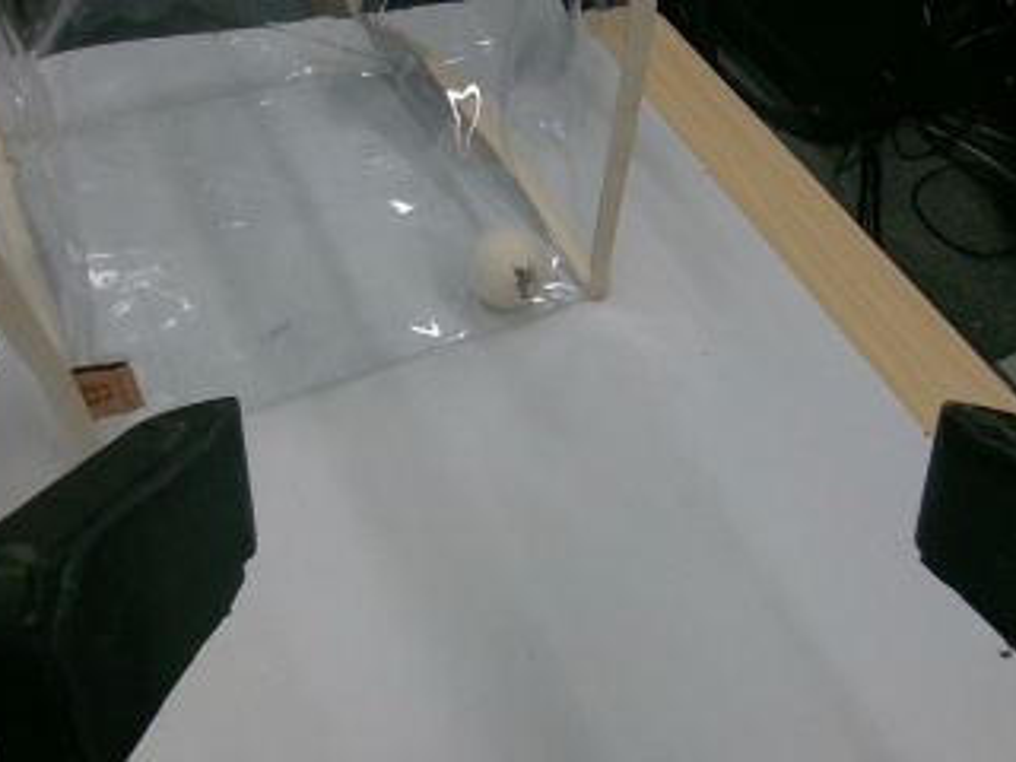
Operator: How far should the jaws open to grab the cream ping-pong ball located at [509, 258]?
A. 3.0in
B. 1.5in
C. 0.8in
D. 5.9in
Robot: B
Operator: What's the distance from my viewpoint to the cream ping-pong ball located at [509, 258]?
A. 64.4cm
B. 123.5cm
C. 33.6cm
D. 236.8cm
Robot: C
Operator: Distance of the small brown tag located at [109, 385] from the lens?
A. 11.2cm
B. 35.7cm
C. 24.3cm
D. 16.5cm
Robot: C
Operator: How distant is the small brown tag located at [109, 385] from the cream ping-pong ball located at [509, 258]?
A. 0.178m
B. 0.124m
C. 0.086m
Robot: A
